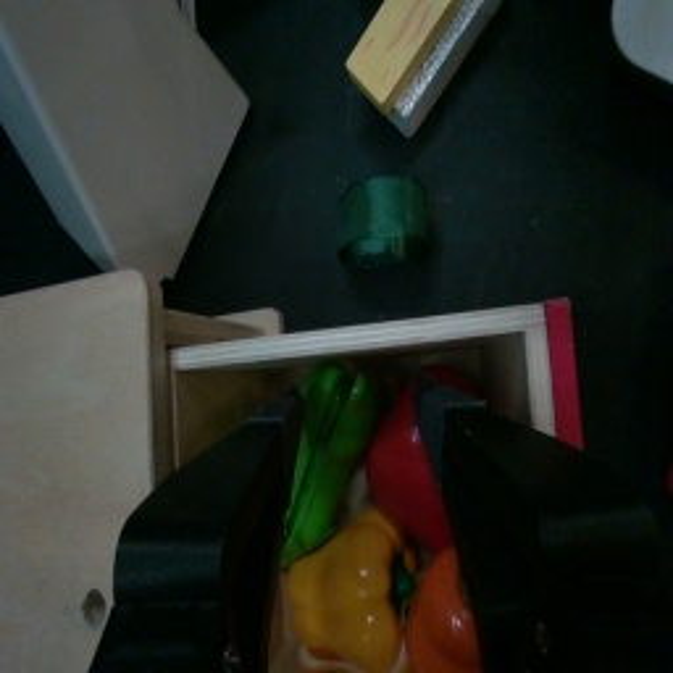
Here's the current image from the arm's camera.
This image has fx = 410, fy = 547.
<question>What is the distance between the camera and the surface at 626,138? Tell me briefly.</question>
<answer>Its depth is about 18.8 centimetres.</answer>
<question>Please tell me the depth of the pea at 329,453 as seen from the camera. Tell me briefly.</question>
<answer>The camera is 15.9 centimetres from the pea at 329,453.</answer>
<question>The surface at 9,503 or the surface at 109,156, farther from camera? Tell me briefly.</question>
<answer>The more distant is the surface at 109,156.</answer>
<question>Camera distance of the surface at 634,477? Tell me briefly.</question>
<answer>It's roughly 18.6 centimetres from the lens.</answer>
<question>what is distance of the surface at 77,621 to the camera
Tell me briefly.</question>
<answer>Its depth is about 13.4 centimetres.</answer>
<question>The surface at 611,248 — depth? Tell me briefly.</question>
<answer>Close to 18.9 centimetres.</answer>
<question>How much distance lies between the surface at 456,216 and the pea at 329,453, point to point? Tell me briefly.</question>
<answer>Close to 11.1 centimetres.</answer>
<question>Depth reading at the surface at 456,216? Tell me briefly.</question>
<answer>Looks like 20.7 centimetres.</answer>
